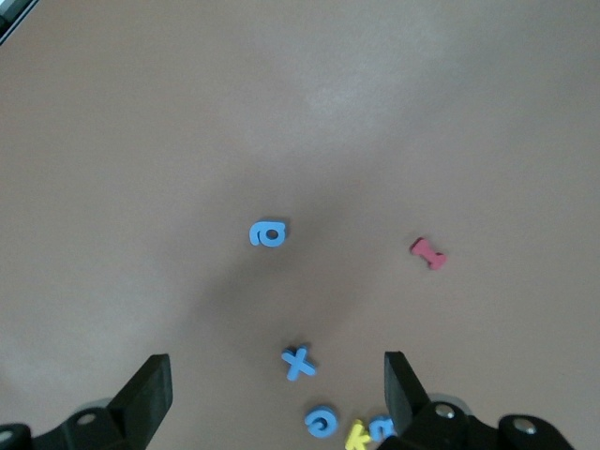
How far away is the blue letters at 269,234 from the hand's fingertips?

The distance separating the blue letters at 269,234 from the fingertips is 193 mm.

